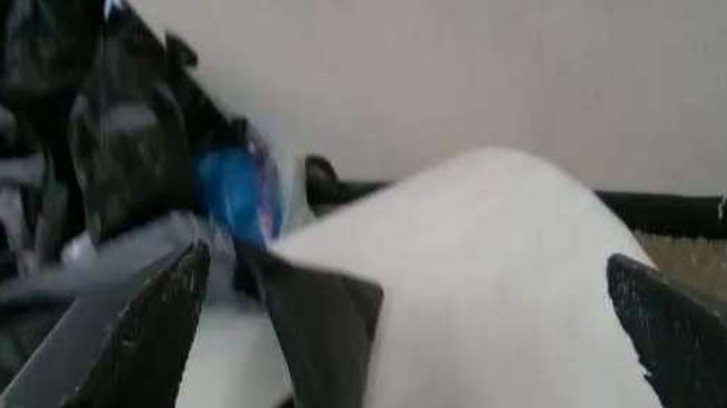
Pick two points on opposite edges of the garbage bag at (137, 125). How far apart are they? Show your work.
True size ≈ 19.2 cm
Endpoints: (70, 134), (184, 119)
Size in the image = √((184 - 70)² + (134 - 119)²) = 115 px
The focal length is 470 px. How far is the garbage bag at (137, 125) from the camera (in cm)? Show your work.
Distance = focal length · true size / size in the image = 470 · 19.2 / 115 = 78.5 cm
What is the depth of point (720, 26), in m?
0.359
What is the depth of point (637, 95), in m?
0.441
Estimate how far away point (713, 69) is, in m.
0.387
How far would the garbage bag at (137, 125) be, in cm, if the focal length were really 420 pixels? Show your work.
Distance = focal length · true size / size in the image = 420 · 19.2 / 115 = 70.1 cm
